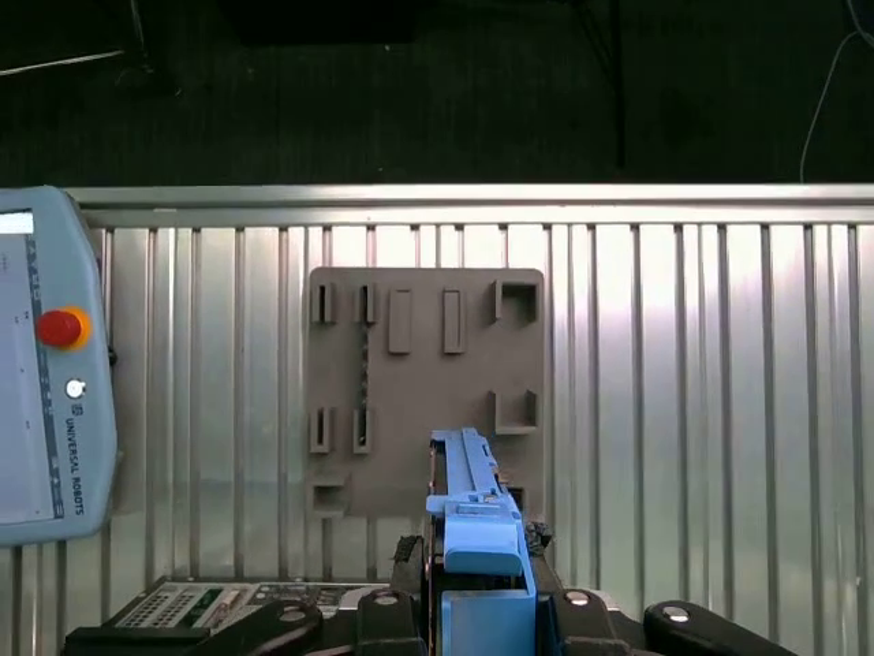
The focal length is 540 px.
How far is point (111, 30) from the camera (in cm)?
115.7
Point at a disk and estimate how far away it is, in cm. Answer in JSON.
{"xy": [471, 511], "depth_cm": 14.3}
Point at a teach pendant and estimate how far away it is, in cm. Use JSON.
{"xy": [41, 369], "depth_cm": 44.4}
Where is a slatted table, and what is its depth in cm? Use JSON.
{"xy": [710, 409], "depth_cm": 48.1}
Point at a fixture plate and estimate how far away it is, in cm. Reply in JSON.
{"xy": [411, 398], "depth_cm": 47.2}
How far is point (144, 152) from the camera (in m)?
1.32
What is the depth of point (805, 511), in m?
0.48
